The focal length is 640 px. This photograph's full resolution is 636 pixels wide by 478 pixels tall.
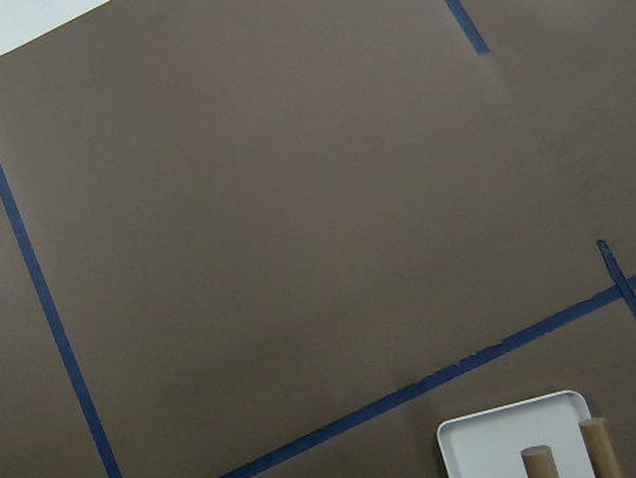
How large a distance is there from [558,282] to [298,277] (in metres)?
0.192

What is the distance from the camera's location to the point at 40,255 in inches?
20.00

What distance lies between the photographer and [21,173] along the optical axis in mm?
519

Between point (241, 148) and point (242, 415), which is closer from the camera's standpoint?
point (242, 415)

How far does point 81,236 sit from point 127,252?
0.139 feet

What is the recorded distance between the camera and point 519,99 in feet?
1.668

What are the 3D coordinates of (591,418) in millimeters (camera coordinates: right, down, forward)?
(193, 127, 471)

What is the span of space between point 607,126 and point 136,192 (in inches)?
14.73

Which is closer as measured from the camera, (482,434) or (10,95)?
(482,434)

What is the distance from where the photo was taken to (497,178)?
19.67 inches

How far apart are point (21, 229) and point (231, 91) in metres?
0.209

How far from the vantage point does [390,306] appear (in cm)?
48.9

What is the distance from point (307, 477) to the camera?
0.473 meters

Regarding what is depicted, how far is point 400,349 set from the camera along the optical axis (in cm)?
48.4

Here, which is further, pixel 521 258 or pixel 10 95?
pixel 10 95

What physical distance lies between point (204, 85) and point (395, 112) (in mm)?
160

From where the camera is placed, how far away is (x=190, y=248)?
1.650 ft

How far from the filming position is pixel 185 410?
484mm

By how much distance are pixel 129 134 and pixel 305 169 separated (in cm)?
15.1

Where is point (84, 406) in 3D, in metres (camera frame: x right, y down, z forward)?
(-0.182, 0.130, 0.488)

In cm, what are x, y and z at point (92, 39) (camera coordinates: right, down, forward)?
(-19.6, -17.4, 53.5)
